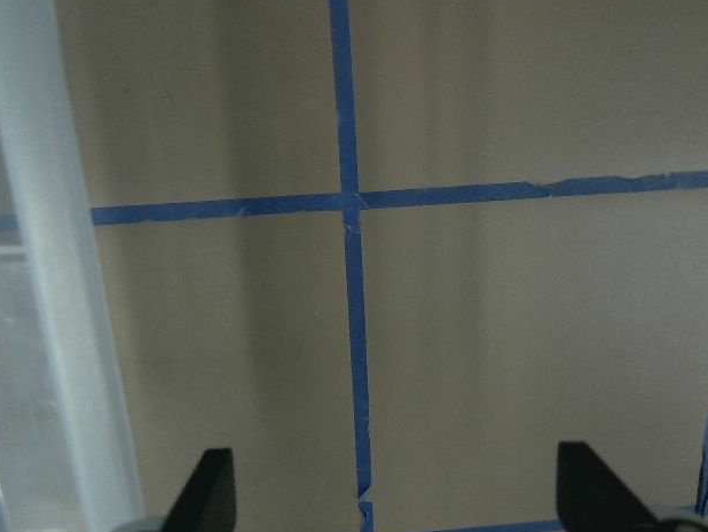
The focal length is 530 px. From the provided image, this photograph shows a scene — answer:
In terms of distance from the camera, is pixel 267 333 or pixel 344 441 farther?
pixel 344 441

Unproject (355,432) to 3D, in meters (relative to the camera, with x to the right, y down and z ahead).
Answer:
(0.001, 0.108, 0.345)

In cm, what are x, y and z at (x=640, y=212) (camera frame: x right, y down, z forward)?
(16.9, -3.1, 31.4)

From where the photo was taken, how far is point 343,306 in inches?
12.60

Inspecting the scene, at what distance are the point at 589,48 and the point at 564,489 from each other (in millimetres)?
239

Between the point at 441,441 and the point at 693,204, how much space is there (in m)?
0.212

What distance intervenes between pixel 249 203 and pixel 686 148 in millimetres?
252

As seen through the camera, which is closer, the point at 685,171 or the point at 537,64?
the point at 537,64

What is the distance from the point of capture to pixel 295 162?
294 millimetres

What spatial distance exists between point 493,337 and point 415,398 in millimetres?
63

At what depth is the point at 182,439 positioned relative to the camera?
0.340m

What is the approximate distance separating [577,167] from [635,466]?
0.700 ft

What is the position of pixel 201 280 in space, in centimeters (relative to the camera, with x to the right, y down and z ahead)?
(-8.9, 0.8, 31.1)

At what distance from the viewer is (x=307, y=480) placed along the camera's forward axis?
0.354 m

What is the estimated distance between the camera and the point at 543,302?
327mm

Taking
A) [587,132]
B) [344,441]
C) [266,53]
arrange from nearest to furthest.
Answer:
[266,53] < [587,132] < [344,441]

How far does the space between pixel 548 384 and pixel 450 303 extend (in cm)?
8.8

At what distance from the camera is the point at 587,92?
0.959 ft

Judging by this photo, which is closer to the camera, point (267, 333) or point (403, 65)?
point (403, 65)

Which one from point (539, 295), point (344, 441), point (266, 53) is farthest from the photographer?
point (344, 441)

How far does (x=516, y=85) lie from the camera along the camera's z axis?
289mm

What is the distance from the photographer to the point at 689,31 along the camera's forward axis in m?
0.286

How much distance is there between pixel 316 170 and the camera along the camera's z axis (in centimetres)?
29.6
